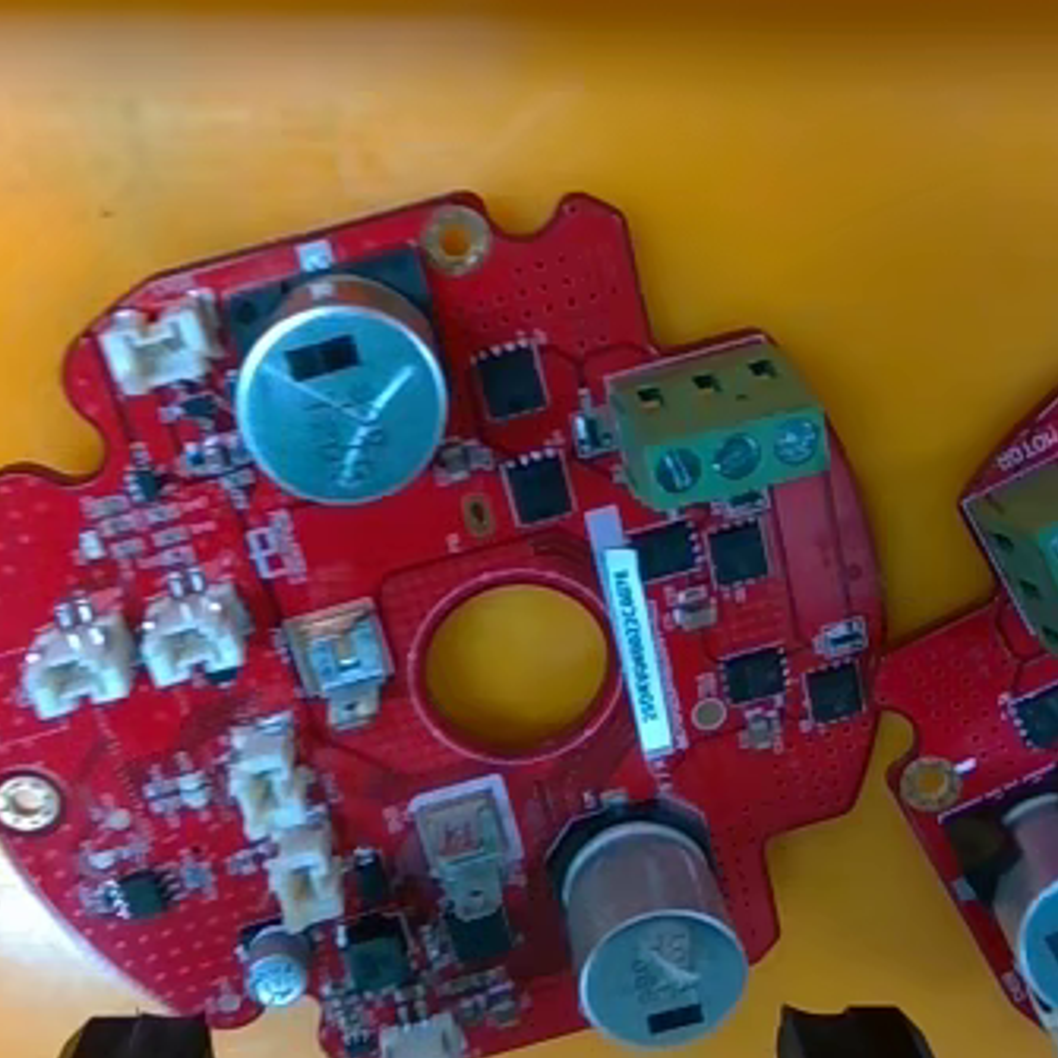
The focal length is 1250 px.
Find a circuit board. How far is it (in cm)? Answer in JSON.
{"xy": [210, 702], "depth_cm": 11.9}
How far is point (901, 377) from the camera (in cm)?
11.7
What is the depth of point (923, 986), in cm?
14.3
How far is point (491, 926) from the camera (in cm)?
12.8
